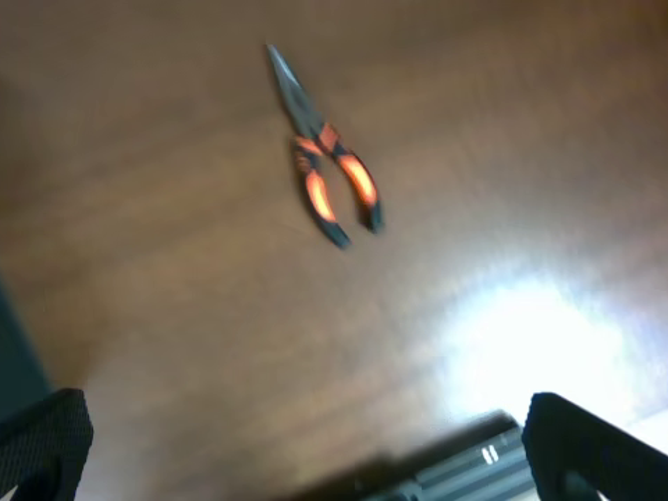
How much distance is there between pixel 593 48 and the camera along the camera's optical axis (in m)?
0.39

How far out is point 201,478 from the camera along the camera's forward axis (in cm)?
38.1

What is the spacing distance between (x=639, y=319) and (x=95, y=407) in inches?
18.83

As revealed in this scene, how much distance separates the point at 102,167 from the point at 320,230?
7.17 inches

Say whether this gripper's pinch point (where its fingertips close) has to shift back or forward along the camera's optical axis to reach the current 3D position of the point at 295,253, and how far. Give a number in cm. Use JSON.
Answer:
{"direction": "forward", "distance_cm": 27.8}

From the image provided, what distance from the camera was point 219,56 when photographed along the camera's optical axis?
13.80 inches

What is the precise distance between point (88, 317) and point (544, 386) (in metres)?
0.40

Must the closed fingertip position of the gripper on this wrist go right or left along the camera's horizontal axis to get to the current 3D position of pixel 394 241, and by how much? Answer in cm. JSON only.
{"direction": "right", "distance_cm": 5.6}

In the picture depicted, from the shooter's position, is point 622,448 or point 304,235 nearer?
point 622,448

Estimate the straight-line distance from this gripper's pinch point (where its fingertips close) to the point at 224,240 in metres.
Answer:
0.29

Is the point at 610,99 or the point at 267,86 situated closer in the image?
the point at 267,86

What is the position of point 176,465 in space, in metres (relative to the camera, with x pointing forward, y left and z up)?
(0.377, 0.135, -0.184)

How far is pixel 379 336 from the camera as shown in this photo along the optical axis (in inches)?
15.28

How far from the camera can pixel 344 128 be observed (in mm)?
368

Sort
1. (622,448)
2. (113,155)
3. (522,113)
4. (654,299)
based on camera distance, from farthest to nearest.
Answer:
1. (654,299)
2. (522,113)
3. (113,155)
4. (622,448)

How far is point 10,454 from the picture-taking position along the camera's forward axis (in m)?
0.07

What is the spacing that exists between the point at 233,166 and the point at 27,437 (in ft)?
1.00

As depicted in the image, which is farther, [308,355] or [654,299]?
[654,299]

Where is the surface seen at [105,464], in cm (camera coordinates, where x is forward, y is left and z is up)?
(37.0, 19.5, -18.2)

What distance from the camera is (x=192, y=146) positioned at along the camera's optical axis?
0.35 m

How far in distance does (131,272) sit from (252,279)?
9.9cm

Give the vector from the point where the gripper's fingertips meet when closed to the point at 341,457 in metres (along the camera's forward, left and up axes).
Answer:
(0.300, -0.012, -0.146)

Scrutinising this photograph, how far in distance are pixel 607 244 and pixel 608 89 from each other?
131 millimetres

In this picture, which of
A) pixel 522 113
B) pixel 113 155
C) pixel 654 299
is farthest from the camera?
pixel 654 299

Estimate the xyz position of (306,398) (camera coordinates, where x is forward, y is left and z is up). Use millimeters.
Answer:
(386, 24, -127)

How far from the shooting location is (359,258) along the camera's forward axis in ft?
1.25

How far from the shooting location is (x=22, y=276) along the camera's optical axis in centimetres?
34.8
